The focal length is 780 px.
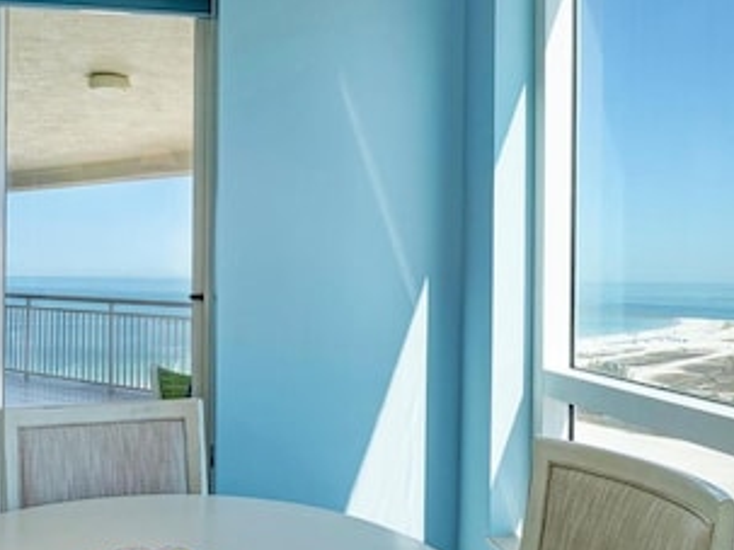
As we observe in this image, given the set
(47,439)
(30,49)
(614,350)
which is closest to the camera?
(47,439)

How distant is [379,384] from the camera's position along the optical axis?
261 centimetres

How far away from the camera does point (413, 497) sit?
2.65 m

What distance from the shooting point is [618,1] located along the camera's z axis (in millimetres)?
2194

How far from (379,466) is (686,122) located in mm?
1411

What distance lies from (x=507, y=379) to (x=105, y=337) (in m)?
1.43

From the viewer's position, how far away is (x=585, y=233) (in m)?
2.38

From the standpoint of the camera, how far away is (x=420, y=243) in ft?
8.71

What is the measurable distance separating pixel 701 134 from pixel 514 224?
727 mm

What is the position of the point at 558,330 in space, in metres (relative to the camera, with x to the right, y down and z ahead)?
(0.58, 0.17, 2.46)

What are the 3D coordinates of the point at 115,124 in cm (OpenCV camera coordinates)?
(-90, -53, 271)

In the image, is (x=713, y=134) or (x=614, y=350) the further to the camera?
(x=614, y=350)

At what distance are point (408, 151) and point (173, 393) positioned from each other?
3.92ft

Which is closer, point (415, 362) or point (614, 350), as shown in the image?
point (614, 350)

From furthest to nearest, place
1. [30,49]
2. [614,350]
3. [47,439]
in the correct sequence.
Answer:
[30,49] > [614,350] > [47,439]

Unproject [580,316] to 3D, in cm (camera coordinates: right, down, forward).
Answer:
(63, 12, 240)

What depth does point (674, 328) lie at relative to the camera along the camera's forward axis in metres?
1.93

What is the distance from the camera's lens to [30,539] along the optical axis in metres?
1.38

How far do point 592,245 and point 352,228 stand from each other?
0.75 meters

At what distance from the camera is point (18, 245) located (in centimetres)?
261

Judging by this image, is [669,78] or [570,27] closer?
[669,78]

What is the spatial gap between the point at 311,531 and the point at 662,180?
1.20 metres

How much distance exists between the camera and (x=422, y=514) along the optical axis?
2.66 meters
